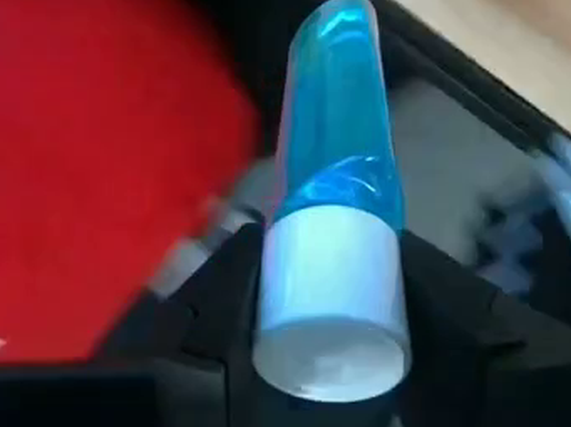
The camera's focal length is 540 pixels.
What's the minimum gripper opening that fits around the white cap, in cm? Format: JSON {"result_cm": 2.0}
